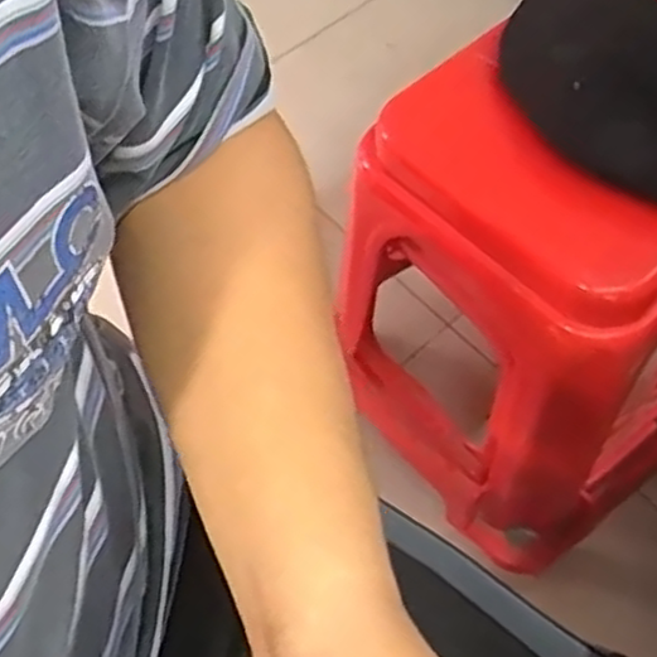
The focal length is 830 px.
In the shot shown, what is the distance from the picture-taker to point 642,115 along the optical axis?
0.699 metres

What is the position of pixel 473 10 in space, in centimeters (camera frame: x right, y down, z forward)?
(28.2, -62.0, 161.4)

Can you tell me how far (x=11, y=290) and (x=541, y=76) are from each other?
25.59 inches

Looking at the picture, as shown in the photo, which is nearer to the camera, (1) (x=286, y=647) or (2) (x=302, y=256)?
(1) (x=286, y=647)

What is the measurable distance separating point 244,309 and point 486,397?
3.139ft

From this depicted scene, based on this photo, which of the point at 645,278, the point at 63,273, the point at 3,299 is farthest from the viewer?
the point at 645,278

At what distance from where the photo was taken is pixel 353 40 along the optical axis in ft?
5.067

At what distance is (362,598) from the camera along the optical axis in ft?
0.853

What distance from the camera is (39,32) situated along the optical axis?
20.5cm

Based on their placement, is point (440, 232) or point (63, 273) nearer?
point (63, 273)

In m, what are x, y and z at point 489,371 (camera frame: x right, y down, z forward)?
(0.237, 0.062, 1.241)

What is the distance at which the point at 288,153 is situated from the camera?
1.181 ft

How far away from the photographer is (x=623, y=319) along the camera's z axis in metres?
0.698

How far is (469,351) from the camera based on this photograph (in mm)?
1253

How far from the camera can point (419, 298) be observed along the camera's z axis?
1.282 metres

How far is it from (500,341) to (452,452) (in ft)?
0.800

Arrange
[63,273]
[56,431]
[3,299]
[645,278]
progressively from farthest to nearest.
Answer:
[645,278] > [56,431] > [63,273] > [3,299]

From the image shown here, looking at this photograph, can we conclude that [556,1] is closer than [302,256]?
No

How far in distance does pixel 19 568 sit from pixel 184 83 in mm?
182

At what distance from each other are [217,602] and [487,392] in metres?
0.871

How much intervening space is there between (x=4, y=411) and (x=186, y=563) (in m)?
0.217

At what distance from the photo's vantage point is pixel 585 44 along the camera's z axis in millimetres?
743

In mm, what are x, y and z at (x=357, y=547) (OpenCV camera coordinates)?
(9, 70, 272)
